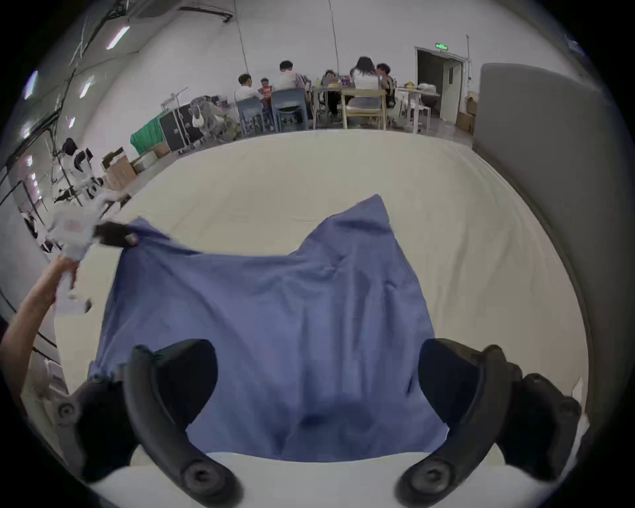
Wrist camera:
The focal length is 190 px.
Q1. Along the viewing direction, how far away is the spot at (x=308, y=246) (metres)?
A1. 0.30 m.

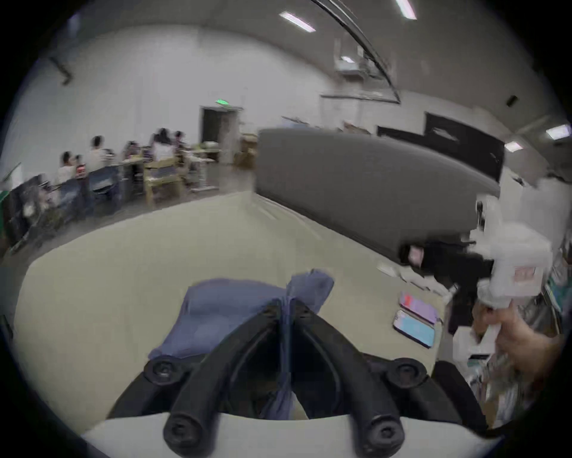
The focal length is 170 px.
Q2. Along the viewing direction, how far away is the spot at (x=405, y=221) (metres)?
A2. 0.59 m.

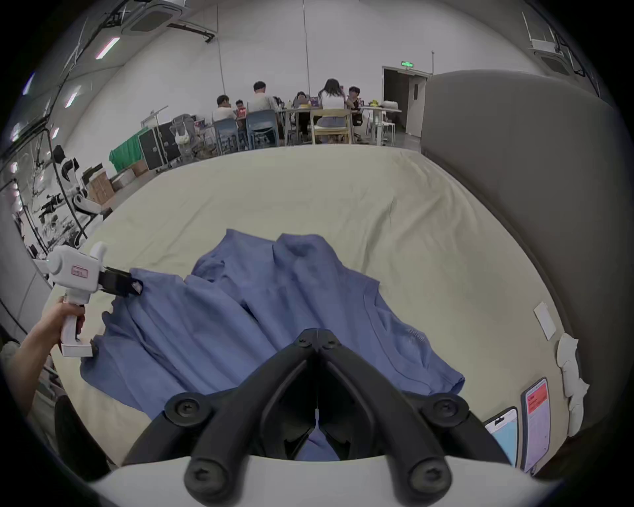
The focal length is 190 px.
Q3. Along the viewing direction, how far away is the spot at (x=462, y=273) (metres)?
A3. 0.28 m.

